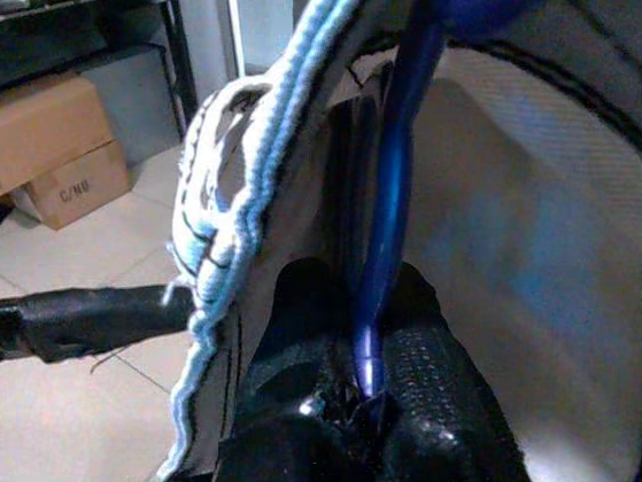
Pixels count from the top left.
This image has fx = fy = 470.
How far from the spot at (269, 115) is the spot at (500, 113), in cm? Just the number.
5.1
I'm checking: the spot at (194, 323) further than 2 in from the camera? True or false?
True.
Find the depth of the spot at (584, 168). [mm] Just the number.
87
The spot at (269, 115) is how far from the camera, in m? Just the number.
0.060
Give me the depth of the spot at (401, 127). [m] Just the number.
0.063
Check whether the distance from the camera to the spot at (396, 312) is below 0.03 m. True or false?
False.
